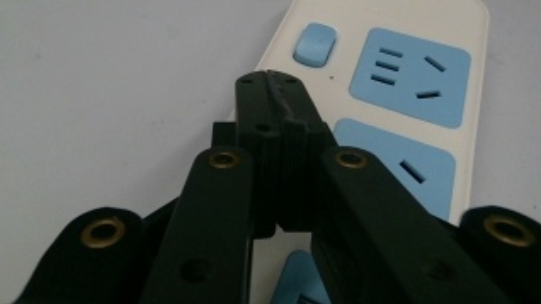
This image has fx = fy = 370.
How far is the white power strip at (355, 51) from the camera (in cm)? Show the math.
Real size ≈ 7.3 cm
Edge pixels: (288, 14), (477, 118)
Apparent size = √((477 - 288)² + (118 - 14)²) = 216 px
Depth = focal length · real size / apparent size = 370 · 7.3 / 216 = 12.5 cm
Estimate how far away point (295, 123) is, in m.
0.079
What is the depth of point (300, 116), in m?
0.085
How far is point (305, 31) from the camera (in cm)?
13.3
